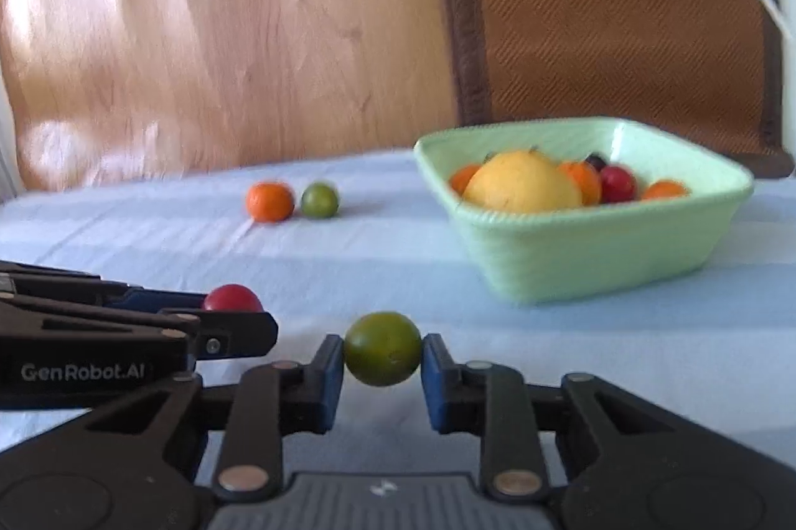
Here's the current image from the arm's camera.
[request] Using a camera frame where z increases straight out from the lens, is the z value of the green fruit at (320,201) larger than that of the green tomato at (383,348)?
[reply] Yes.
[request] Reading this image like a line of English text, which would you reach first, the large yellow fruit at (522,181) or the green tomato at (383,348)?
[reply] The green tomato.
[request] Considering only the green fruit at (320,201) and the green tomato at (383,348), is the green fruit at (320,201) in the background or the foreground?
[reply] The background.
[request] Counting pixel rows from the top of the image, which of the green fruit at (320,201) or the green tomato at (383,348) has the higher row index?
[reply] The green tomato.
[request] With pixel rows counted downward from the top edge, which has the larger row number, the green tomato at (383,348) or the orange fruit at (269,201)?
[reply] The green tomato.
[request] Suppose the image is rotated so its left edge becomes the top edge. Would the large yellow fruit at (522,181) be below or above the green tomato at (383,348)?
[reply] Below.
